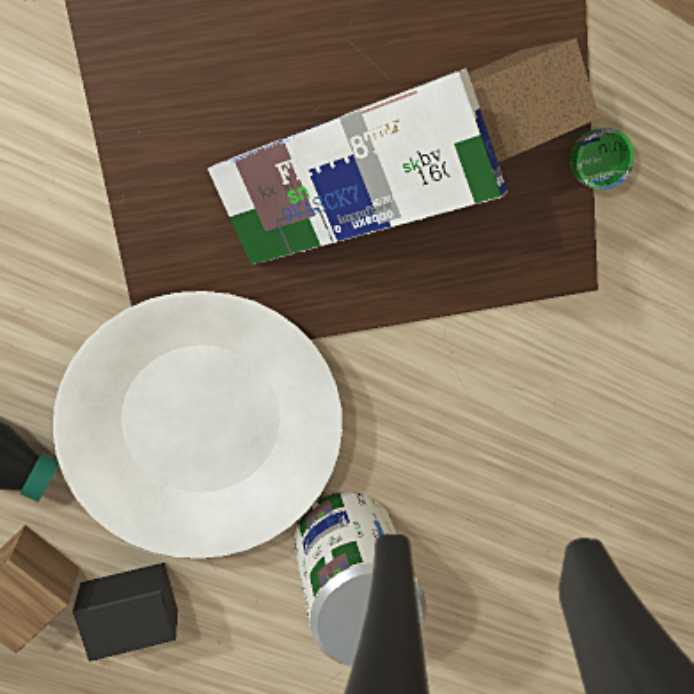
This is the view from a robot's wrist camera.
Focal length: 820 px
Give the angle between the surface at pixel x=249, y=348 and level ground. About 23 deg
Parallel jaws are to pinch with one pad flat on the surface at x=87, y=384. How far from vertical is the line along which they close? About 30 deg
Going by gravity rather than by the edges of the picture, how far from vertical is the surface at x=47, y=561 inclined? About 0 deg
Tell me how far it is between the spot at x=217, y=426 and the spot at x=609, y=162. About 0.322 m
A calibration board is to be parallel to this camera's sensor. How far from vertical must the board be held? About 72 deg
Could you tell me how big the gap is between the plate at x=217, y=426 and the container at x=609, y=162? About 0.208 m
